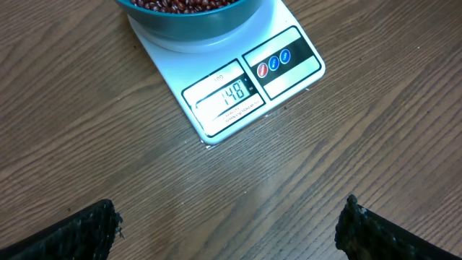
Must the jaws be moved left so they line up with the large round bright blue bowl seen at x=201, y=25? yes
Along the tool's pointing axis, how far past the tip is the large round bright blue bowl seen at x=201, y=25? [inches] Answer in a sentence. In the gripper's forward direction, the gap from the tips to the large round bright blue bowl seen at x=201, y=25 measures 4.8 inches.
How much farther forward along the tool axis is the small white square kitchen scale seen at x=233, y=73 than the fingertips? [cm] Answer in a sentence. In the gripper's forward direction, the gap from the tips to the small white square kitchen scale seen at x=233, y=73 measures 16.9 centimeters.
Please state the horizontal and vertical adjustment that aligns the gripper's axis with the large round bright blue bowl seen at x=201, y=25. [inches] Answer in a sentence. It's 0.9 inches left and 2.6 inches up in the gripper's frame.
